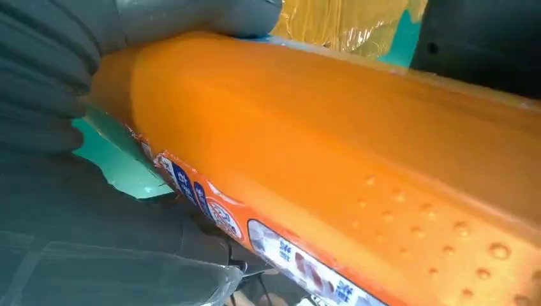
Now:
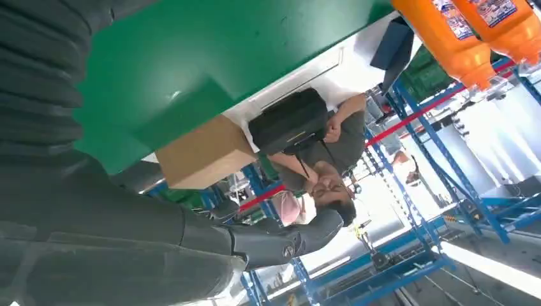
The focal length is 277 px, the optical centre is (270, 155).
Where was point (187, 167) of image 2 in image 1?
out of view
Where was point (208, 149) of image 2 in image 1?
out of view
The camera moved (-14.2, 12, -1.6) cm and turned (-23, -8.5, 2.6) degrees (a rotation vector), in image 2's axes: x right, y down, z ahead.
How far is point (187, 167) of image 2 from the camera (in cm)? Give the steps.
Match in image 1: out of view, so can't triangulate
Depth by eye ~ 72.2 cm
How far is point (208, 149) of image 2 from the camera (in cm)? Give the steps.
Match in image 1: out of view, so can't triangulate
Depth by eye ~ 72.2 cm
